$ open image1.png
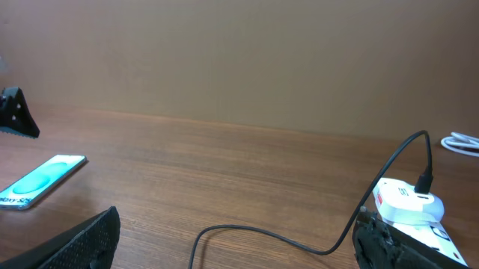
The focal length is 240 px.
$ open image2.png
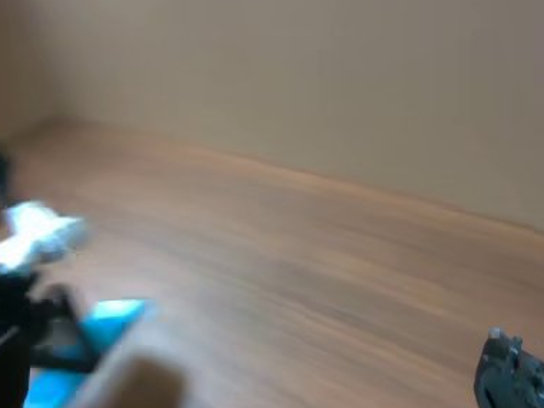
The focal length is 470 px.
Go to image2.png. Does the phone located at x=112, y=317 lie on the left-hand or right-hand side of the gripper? Left, as far as I can tell.
